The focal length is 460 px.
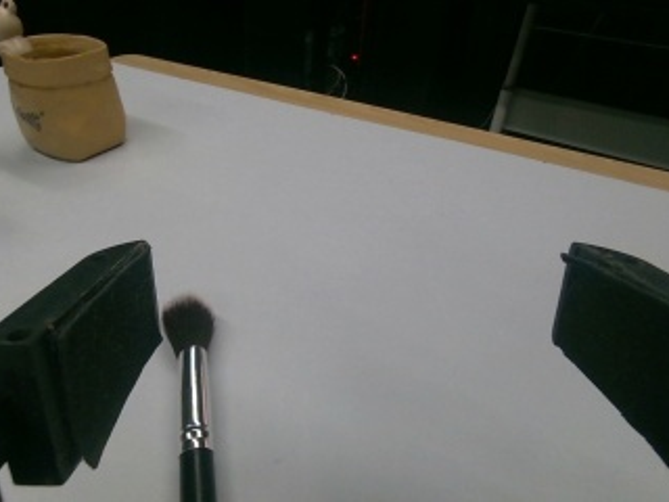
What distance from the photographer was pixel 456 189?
1.116 feet

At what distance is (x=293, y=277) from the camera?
0.826ft

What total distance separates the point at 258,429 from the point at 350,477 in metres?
0.040

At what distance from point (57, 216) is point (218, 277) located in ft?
0.414

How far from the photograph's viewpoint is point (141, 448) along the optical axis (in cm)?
16.7

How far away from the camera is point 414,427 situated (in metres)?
0.182

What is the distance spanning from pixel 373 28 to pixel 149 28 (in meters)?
0.853

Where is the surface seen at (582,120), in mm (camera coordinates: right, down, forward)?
(813, -430, 1515)

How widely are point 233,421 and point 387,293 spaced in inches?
4.13

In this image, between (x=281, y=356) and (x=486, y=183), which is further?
(x=486, y=183)

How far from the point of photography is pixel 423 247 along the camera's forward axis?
0.280 meters

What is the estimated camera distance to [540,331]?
22.8 cm

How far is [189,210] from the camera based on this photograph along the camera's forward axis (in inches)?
11.81

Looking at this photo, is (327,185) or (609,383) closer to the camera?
(609,383)

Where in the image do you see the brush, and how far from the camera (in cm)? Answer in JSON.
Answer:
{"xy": [191, 385], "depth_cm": 17.7}

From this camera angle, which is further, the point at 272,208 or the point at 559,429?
the point at 272,208

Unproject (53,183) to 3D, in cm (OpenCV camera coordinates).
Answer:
(-20.3, -4.9, 31.8)

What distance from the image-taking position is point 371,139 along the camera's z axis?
40.7 cm
